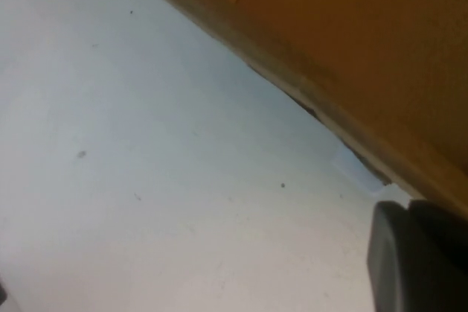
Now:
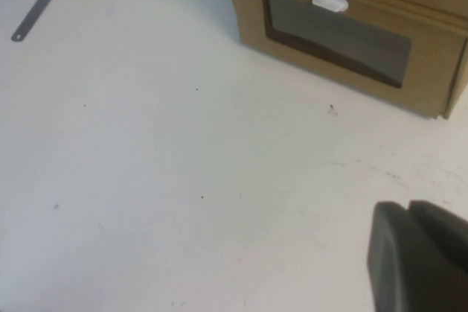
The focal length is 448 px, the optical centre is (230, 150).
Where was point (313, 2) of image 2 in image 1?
out of view
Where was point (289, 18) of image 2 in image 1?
out of view
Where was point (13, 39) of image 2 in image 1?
out of view
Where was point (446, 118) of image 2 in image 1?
out of view
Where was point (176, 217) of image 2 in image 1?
[250, 205]
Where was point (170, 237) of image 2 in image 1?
[237, 232]
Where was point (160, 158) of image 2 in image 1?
[236, 112]
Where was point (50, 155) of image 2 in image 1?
[90, 78]
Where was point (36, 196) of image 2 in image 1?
[69, 132]
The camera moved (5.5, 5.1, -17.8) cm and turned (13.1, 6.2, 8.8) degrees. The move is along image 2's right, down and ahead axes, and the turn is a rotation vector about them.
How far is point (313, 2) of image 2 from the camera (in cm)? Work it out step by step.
In image 1: out of view, so can't triangulate
Depth ≈ 46.2 cm
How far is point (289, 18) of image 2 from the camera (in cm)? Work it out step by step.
In image 1: out of view, so can't triangulate
Depth ≈ 52.6 cm
